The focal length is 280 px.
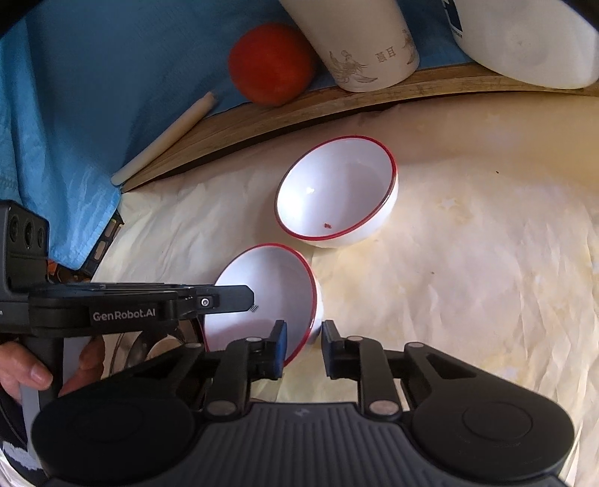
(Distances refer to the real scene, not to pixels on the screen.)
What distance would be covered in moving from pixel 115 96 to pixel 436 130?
1.237 feet

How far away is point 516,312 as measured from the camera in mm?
116

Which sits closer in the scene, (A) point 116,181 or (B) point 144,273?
(B) point 144,273

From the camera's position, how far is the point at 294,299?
164 mm

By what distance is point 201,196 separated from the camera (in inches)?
12.92

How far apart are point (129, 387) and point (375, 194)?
181 mm

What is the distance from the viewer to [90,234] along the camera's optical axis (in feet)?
1.20

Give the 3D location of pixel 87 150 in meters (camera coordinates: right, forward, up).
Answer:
(-0.336, 0.310, 0.172)

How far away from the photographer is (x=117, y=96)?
0.26 m

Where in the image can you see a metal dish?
[150,345]

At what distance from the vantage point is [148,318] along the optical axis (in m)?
0.12

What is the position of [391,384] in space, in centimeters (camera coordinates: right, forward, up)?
(2.3, 6.5, -3.2)

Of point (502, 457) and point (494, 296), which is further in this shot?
point (494, 296)

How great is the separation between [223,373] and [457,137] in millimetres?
209

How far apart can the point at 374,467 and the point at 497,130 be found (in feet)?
0.68

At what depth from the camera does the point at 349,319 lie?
169 mm

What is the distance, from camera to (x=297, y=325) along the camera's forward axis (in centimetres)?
16.1
